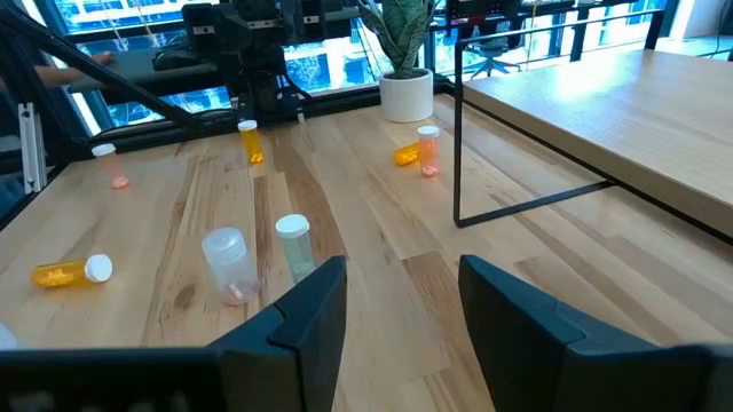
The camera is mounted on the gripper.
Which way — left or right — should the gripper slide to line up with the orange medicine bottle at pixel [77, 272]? left
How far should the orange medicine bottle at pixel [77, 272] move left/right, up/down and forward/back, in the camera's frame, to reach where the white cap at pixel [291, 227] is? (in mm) right 222 mm / up 48 mm / back 47 mm
